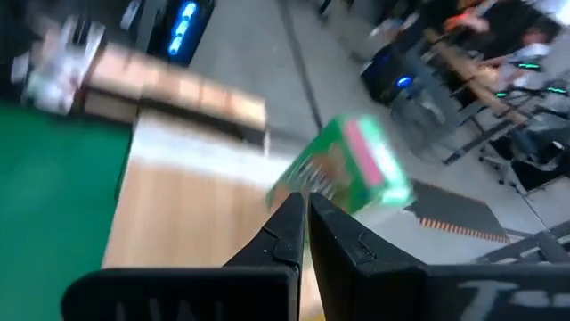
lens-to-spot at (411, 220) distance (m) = 2.24
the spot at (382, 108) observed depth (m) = 3.23
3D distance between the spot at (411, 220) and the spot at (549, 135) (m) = 2.55
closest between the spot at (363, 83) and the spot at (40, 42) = spot at (40, 42)
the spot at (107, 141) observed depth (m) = 0.40
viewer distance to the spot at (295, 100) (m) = 2.40
